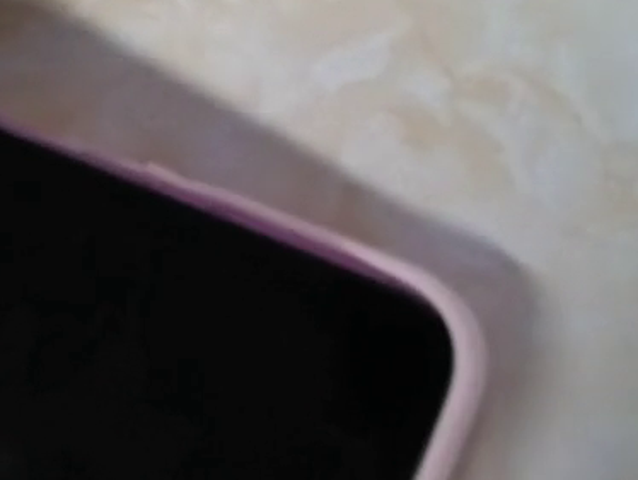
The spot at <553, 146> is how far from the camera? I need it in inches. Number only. 5.3
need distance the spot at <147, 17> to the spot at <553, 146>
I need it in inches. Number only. 3.1
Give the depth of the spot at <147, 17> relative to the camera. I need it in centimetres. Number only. 16.1
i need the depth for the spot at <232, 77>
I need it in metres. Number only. 0.153
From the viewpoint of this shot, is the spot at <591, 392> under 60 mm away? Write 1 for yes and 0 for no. 0
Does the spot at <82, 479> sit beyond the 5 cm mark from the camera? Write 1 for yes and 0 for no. 1
